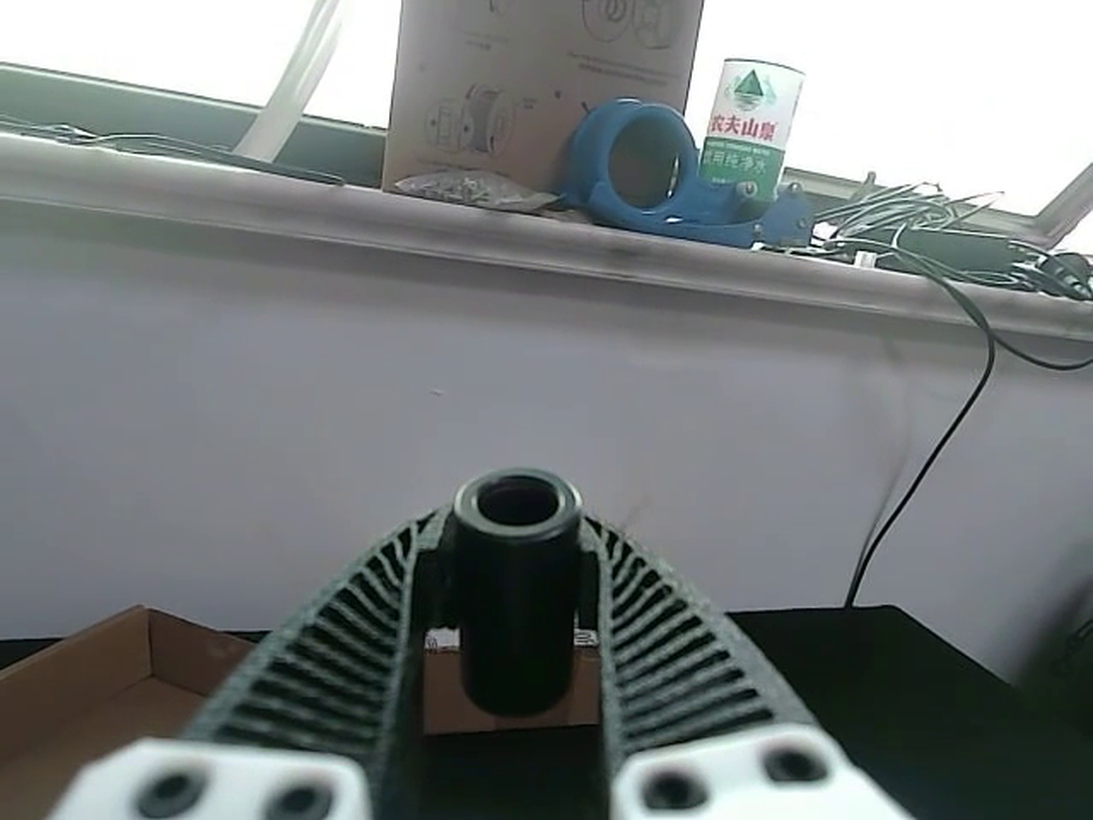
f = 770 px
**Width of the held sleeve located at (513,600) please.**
Close to 21 mm.

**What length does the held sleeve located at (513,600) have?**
It's about 43 mm long.

